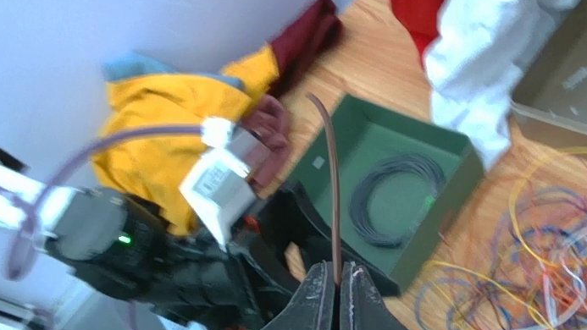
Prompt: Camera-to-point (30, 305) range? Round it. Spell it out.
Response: eighty-seven centimetres

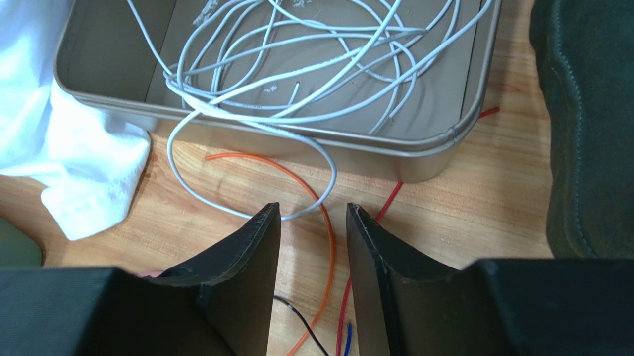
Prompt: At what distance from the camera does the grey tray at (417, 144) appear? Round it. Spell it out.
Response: ten centimetres

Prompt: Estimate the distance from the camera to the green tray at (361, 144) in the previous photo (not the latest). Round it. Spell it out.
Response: seventy-three centimetres

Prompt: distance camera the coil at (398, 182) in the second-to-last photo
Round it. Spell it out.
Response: sixty-six centimetres

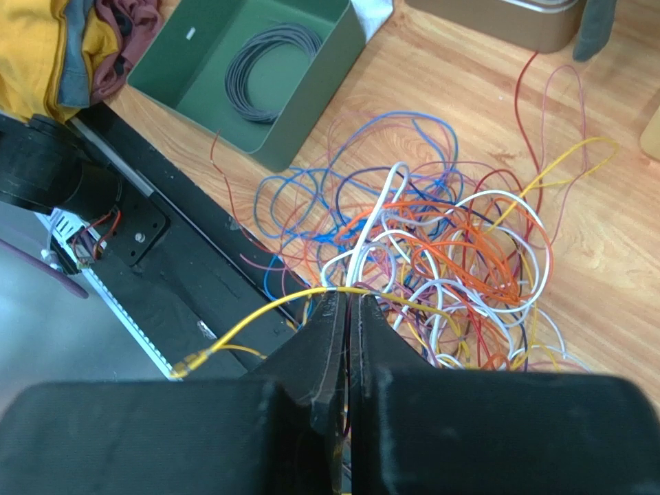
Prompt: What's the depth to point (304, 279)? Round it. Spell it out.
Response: forty-four centimetres

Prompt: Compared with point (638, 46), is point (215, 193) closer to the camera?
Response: nope

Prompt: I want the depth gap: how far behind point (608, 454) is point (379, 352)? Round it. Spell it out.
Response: six centimetres

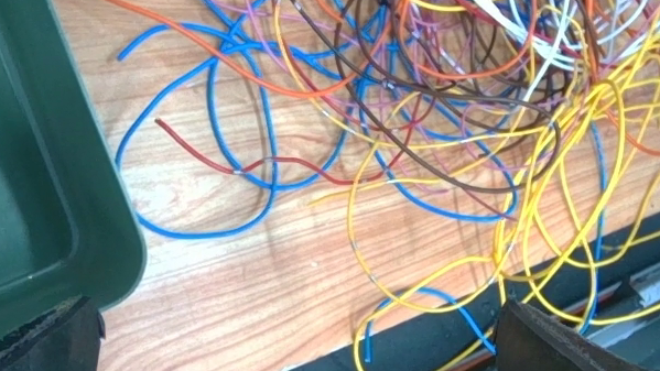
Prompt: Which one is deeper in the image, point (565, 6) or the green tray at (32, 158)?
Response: point (565, 6)

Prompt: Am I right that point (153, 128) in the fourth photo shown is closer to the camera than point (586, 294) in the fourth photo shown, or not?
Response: yep

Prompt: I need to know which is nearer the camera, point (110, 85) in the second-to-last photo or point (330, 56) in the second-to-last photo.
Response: point (330, 56) in the second-to-last photo

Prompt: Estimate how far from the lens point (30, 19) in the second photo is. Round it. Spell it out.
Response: sixteen centimetres

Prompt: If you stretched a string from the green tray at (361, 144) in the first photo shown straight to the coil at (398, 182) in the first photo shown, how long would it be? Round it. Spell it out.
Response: nine centimetres

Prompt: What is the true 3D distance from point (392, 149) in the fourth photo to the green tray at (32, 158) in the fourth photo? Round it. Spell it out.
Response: fifteen centimetres

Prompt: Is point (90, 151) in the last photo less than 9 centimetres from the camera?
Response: nope

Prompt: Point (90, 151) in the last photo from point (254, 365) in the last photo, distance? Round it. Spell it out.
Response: twelve centimetres

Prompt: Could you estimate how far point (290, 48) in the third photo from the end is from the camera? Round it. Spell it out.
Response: eighteen centimetres

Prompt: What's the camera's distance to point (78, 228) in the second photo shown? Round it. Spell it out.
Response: nineteen centimetres

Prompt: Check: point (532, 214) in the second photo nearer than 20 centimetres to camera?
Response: yep

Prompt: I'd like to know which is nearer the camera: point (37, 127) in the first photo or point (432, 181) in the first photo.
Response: point (432, 181) in the first photo

